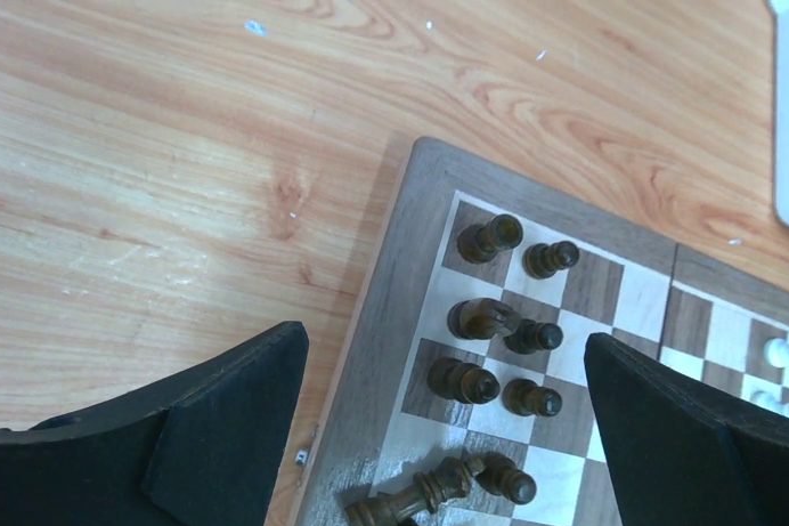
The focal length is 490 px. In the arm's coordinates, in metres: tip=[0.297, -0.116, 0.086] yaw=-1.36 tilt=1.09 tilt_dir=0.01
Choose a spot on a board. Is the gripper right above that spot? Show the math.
Board: at (645, 291)
Where the gripper would land: (397, 345)
Error right in the picture ≈ 0.123 m
Error up in the picture ≈ 0.030 m
Picture right, in the arm's axes = (cos(yaw), sin(yaw)) = (cos(-1.36), sin(-1.36)) = (0.209, -0.978)
Picture up, in the arm's axes = (-sin(yaw), cos(yaw)) = (0.978, 0.209)
Move = error right × picture right + error up × picture up = 0.123 × (0.209, -0.978) + 0.030 × (0.978, 0.209) = (0.055, -0.114) m
Target = tip + move = (0.297, -0.116) + (0.055, -0.114) = (0.352, -0.230) m
Length of the move = √(0.055² + (-0.114)²) = 0.127 m
Lined up (within 0.02 m)? 0.127 ≥ 0.02, so no
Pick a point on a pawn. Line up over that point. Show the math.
Pawn: at (547, 259)
Where the gripper would land: (397, 345)
Error right in the picture ≈ 0.057 m
Error up in the picture ≈ 0.036 m
Picture right, in the arm's axes = (cos(yaw), sin(yaw)) = (cos(-1.36), sin(-1.36)) = (0.209, -0.978)
Picture up, in the arm's axes = (-sin(yaw), cos(yaw)) = (0.978, 0.209)
Move = error right × picture right + error up × picture up = 0.057 × (0.209, -0.978) + 0.036 × (0.978, 0.209) = (0.047, -0.048) m
Target = tip + move = (0.297, -0.116) + (0.047, -0.048) = (0.344, -0.164) m
Length of the move = √(0.047² + (-0.048)²) = 0.067 m
Already lined up (within 0.02 m)? 0.067 ≥ 0.02, so no
